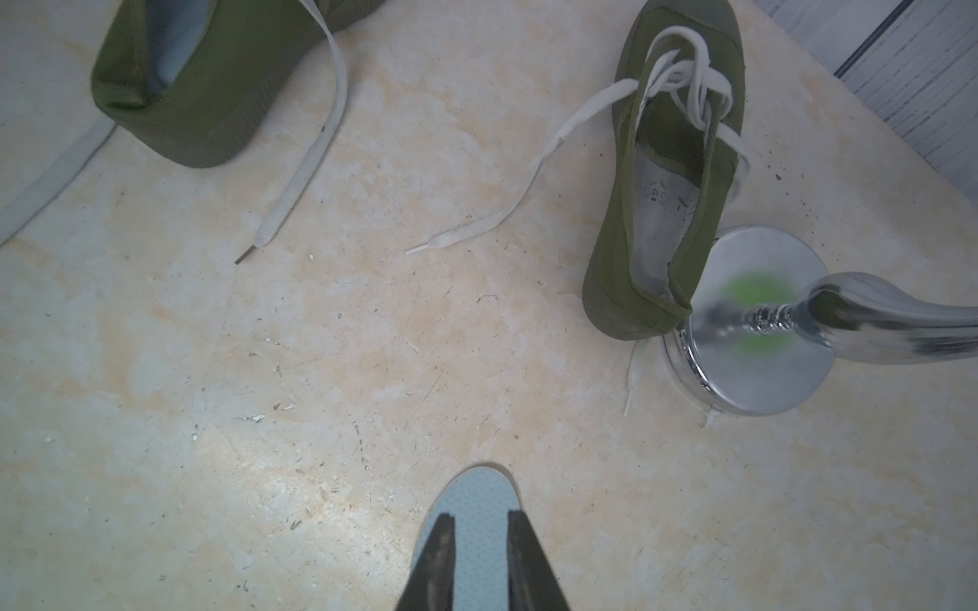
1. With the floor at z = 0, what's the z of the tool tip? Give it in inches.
6.7
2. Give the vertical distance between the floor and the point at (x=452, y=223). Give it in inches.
0.0
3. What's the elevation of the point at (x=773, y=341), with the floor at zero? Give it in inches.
1.0
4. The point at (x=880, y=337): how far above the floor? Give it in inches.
4.1
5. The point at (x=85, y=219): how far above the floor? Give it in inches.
0.0
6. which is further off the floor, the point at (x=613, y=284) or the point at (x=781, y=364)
point at (x=613, y=284)
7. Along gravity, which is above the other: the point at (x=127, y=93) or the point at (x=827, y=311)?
point at (x=827, y=311)
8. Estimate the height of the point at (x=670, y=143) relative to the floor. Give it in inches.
1.9
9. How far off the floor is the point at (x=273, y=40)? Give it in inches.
1.5
